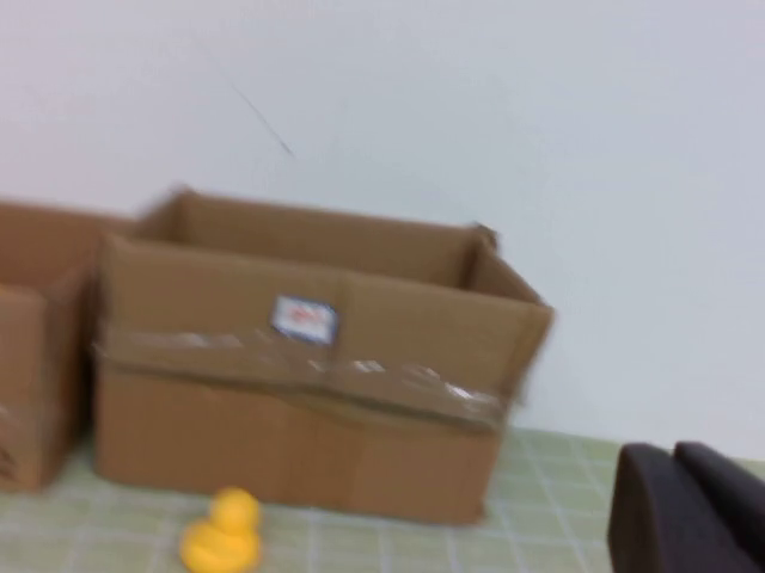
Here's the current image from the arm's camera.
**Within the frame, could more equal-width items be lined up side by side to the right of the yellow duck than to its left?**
yes

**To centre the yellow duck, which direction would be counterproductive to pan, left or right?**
right

